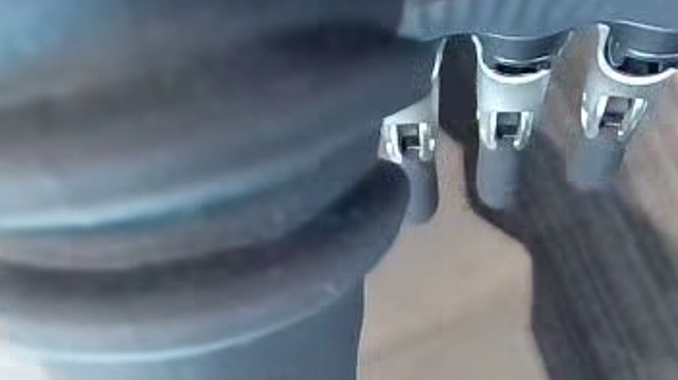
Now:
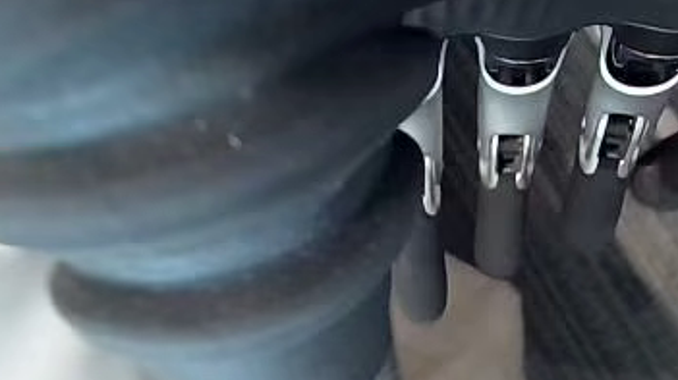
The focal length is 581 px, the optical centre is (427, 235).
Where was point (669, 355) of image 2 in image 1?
out of view
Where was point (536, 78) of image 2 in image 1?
on the gripper
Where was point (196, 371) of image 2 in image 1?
on the gripper
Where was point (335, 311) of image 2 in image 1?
on the gripper
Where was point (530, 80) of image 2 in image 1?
on the gripper
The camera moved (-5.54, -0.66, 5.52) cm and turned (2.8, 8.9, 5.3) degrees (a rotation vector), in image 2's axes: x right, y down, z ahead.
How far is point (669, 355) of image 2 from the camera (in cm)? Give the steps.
Same point in image 1: out of view, so can't triangulate
Depth: about 60.1 cm
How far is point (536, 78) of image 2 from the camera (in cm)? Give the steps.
Same point in image 1: it moves with the camera, so can't triangulate
Depth: about 13.4 cm
